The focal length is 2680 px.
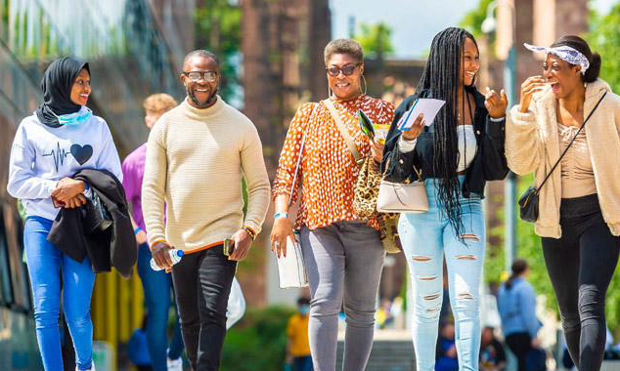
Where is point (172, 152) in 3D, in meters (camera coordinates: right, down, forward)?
(-0.76, -0.18, 14.92)

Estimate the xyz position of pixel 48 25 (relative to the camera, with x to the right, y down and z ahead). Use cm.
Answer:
(-348, -213, 3569)

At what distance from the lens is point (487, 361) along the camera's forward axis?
1334 inches

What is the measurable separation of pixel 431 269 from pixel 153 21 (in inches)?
1920

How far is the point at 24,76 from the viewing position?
1282 inches

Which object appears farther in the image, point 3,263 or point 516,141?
point 3,263

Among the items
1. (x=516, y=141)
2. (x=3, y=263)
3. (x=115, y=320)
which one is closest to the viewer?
(x=516, y=141)

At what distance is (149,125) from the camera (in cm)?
1877

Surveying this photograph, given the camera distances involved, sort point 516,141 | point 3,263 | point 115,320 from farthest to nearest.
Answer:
point 115,320
point 3,263
point 516,141

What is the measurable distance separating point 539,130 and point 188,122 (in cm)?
200

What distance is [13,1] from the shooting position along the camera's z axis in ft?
102

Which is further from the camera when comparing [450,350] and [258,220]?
[450,350]

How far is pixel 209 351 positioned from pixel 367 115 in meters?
1.68

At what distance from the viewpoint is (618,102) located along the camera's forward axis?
1432 cm

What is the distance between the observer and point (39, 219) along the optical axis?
47.3 ft

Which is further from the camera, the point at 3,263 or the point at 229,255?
the point at 3,263

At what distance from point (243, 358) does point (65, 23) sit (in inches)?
1029

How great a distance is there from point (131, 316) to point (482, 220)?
40.4 m

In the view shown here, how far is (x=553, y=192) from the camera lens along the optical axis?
14.3 meters

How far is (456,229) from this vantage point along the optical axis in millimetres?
14141

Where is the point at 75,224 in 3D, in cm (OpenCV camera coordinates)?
(-125, 21, 1432)

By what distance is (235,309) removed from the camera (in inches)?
698

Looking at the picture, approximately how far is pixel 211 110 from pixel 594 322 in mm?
2603
